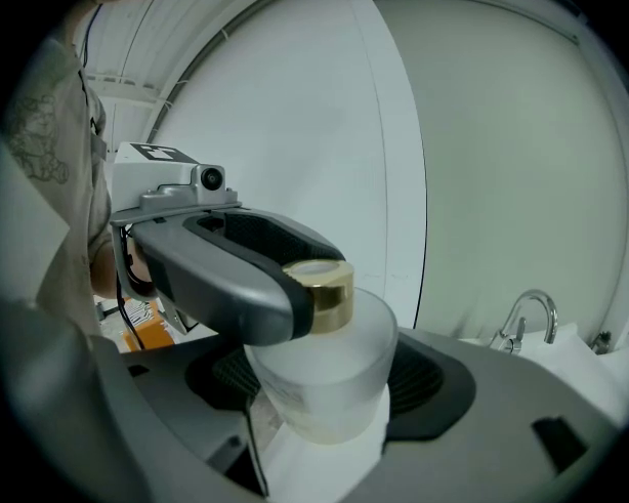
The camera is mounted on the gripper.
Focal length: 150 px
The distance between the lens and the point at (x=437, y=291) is 442 millimeters.
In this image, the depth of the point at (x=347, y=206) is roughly 401 millimeters.
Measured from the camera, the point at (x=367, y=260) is 412 millimeters away.
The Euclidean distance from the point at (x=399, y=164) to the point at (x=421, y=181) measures 69 millimeters.
